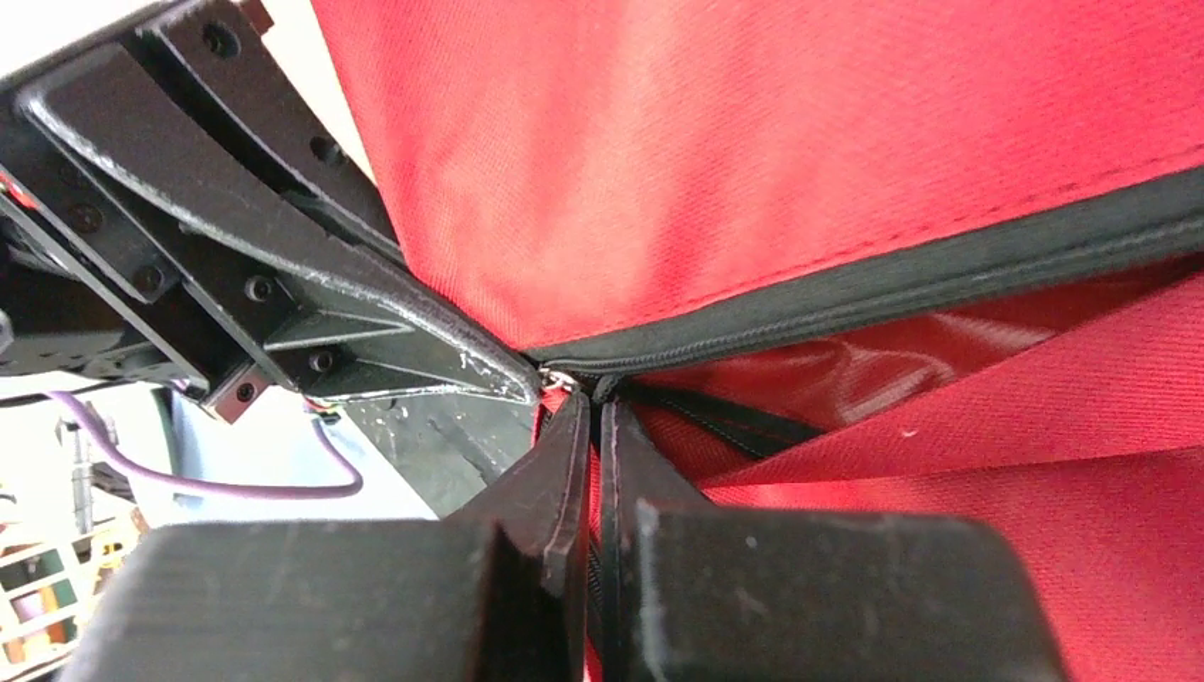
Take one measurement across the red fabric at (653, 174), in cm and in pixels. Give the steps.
Actual size ≈ 14.6 cm
Edges: (375, 174), (1163, 174)
Size in the image = 1163 - 375 = 788 px
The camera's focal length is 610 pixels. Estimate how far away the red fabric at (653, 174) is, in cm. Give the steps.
Depth = focal length * actual size / size in the image = 610 * 14.6 / 788 = 11.3 cm
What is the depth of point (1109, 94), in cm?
8.1
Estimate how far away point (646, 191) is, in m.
0.12
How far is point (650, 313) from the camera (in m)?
0.13
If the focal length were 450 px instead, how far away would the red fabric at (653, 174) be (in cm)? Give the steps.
Depth = focal length * actual size / size in the image = 450 * 14.6 / 788 = 8.3 cm
